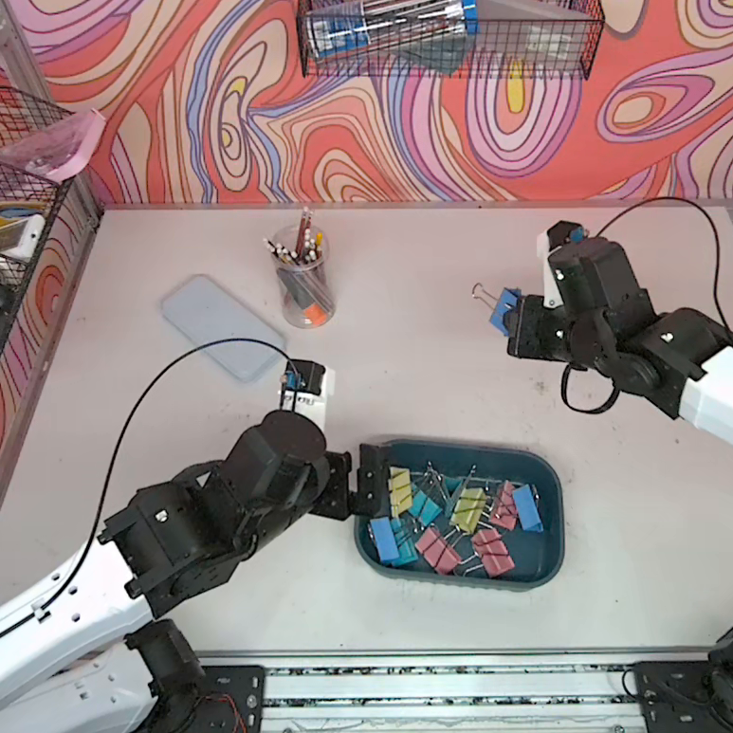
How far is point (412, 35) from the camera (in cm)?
81.3
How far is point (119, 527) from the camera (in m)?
0.51
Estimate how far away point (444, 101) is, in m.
1.11
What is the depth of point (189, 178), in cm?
121.8
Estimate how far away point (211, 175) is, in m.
1.21
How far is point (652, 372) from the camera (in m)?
0.56
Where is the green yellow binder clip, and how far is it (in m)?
(469, 504), 0.872 m
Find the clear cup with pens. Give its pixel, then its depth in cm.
(299, 257), 94.5 cm
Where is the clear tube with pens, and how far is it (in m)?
(435, 13), 0.797 m
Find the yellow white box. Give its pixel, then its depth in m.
(16, 229), 0.754 m
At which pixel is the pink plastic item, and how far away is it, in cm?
(59, 151), 78.6 cm
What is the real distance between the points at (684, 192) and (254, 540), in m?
1.02
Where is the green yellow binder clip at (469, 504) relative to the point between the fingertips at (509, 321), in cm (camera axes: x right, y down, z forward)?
-4.2, 23.3, 4.9
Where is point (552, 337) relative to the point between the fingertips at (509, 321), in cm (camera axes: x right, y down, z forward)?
2.1, 0.6, -12.9
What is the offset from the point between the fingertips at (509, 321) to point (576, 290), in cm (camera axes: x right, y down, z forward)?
2.5, -4.2, -20.1
